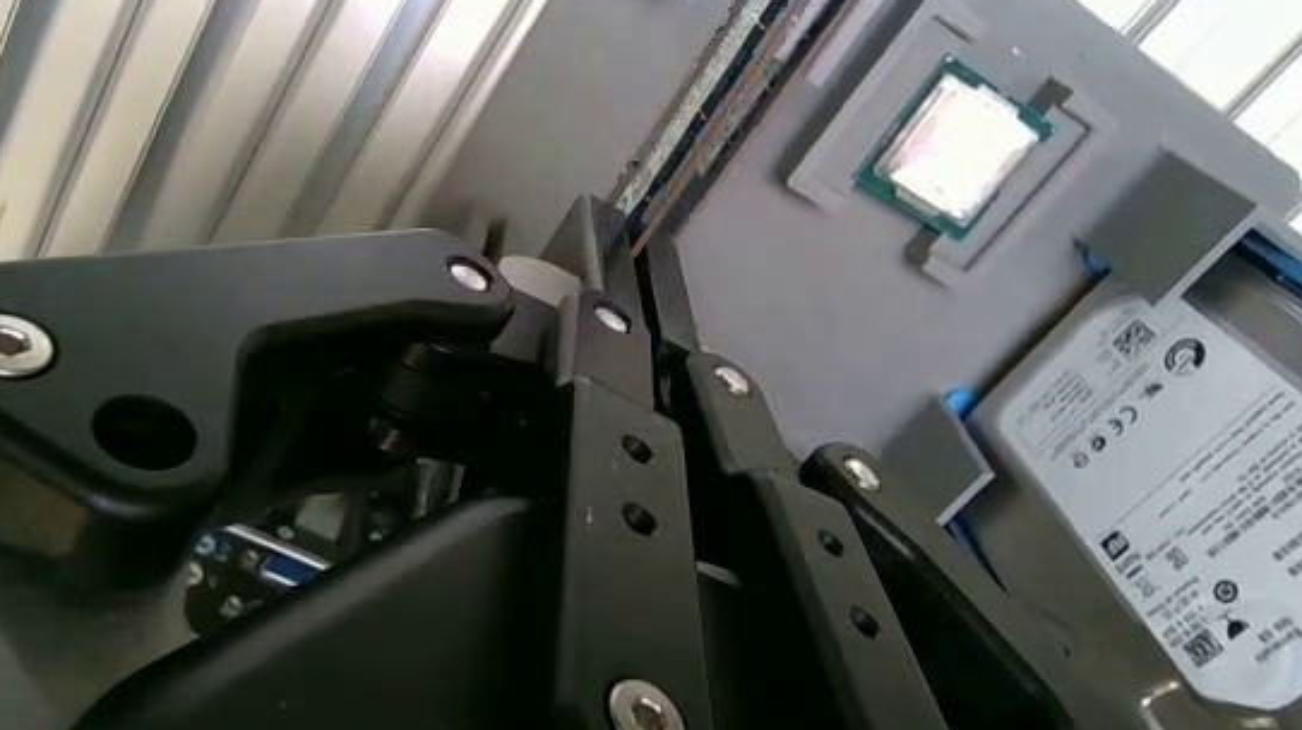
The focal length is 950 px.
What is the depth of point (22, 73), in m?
0.241
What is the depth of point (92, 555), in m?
0.062
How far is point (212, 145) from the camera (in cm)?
25.1
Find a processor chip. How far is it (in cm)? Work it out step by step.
Location: (954, 145)
Edges: (909, 212), (999, 93)
Size in pixels = sqrt((999 - 909)**2 + (212 - 93)**2) = 149 px
Actual size ~ 3.6 cm
Distance = focal length * actual size / size in pixels = 950 * 3.6 / 149 = 23.0 cm
